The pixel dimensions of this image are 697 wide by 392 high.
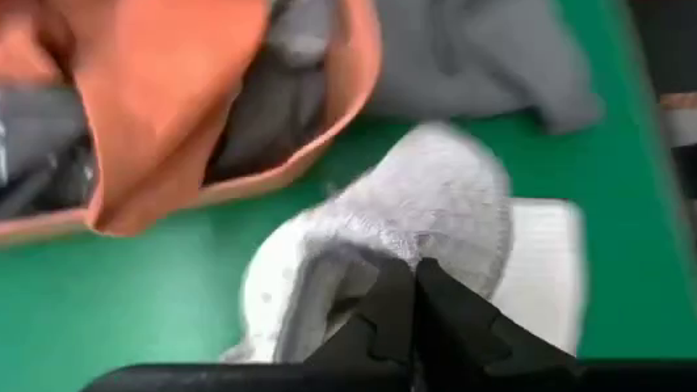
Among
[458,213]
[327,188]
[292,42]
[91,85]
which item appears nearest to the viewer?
[458,213]

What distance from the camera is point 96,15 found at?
190 millimetres

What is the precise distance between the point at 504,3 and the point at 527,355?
324mm

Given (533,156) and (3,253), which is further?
(533,156)

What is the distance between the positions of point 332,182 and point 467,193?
0.596 feet

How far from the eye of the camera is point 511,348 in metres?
0.060

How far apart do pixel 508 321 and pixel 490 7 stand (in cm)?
31.2

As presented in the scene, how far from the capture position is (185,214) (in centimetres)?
28.4

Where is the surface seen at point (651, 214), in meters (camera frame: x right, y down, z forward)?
(0.253, 0.015, 0.339)

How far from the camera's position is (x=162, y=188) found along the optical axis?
0.643 feet

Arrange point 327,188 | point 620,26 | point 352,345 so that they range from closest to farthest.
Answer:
1. point 352,345
2. point 327,188
3. point 620,26

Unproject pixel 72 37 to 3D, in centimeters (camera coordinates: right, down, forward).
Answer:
(-11.7, -6.7, 18.7)

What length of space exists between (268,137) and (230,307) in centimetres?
11.2

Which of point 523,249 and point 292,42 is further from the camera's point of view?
point 523,249

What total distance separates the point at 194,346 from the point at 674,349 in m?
0.348

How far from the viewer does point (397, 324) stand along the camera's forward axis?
0.225ft

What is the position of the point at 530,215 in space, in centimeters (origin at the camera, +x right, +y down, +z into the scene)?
(13.7, 1.5, 31.2)

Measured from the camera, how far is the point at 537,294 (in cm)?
29.5

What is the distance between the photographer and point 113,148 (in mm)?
165

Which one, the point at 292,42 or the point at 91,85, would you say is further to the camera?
the point at 292,42

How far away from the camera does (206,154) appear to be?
213 millimetres

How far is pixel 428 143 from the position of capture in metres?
0.139

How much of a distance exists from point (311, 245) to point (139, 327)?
0.186 metres
